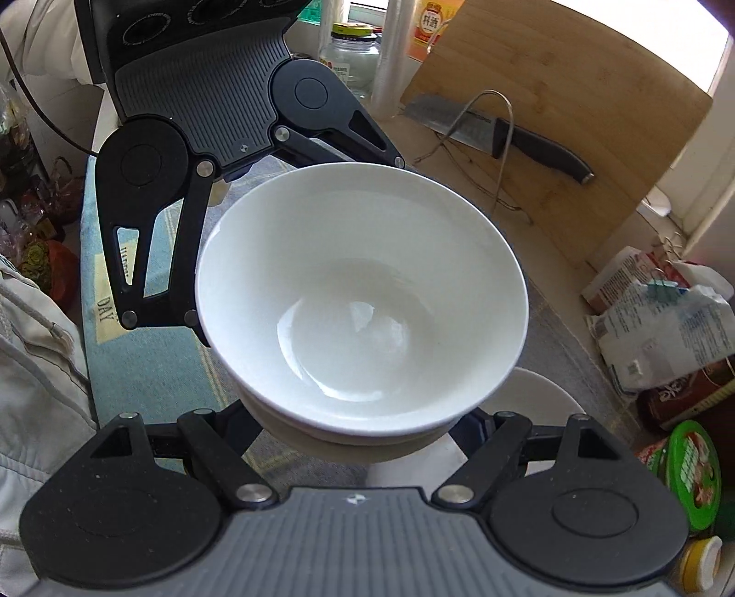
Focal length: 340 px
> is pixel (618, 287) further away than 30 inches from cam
No
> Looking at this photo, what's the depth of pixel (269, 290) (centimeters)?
Roughly 12.6 centimeters
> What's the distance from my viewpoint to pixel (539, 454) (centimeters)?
Roughly 8.5 centimeters
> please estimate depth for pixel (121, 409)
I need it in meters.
Roughly 0.211 meters
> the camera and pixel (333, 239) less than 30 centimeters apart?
Yes
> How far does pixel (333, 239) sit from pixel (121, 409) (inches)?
Roughly 8.4 inches
